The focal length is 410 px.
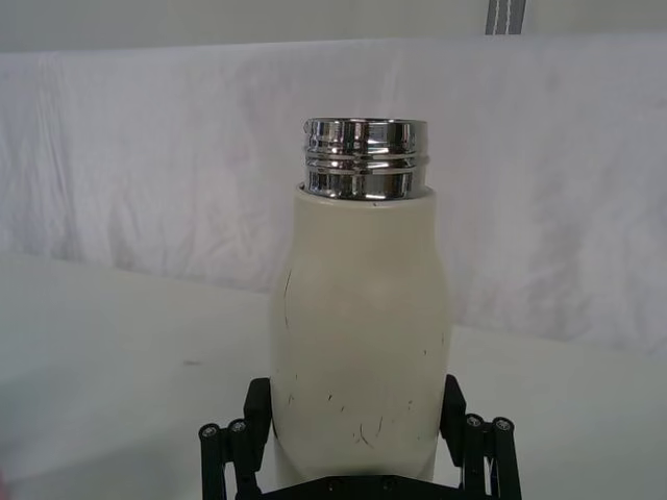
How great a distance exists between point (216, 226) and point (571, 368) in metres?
0.48

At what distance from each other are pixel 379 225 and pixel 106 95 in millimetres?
628

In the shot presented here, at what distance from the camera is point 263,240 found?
0.58 m

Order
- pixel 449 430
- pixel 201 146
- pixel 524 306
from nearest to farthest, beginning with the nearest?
1. pixel 449 430
2. pixel 524 306
3. pixel 201 146

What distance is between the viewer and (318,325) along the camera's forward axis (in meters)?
0.13

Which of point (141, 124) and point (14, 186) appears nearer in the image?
point (141, 124)

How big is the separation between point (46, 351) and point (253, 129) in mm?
342

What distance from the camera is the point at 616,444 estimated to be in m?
0.30

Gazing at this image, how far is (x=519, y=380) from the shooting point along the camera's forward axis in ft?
1.21

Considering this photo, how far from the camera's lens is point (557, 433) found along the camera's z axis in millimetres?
306

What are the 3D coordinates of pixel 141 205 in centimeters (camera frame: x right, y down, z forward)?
(-30.3, -7.9, 63.1)

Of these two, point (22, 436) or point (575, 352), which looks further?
point (575, 352)

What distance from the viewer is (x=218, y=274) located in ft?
2.05

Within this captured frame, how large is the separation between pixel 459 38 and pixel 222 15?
507mm

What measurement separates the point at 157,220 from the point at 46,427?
0.38 metres

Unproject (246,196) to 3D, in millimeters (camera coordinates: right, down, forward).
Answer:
(-126, -84, 569)

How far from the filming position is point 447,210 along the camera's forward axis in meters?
0.49

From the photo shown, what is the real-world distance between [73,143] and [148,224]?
0.17 meters

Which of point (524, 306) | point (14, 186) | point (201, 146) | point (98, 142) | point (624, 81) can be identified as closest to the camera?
point (624, 81)

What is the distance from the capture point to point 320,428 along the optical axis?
5.49 inches

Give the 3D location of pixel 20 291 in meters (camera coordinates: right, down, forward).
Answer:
(-0.416, 0.045, 0.533)

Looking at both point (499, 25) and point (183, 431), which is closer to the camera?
point (183, 431)

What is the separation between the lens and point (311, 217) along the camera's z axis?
127mm
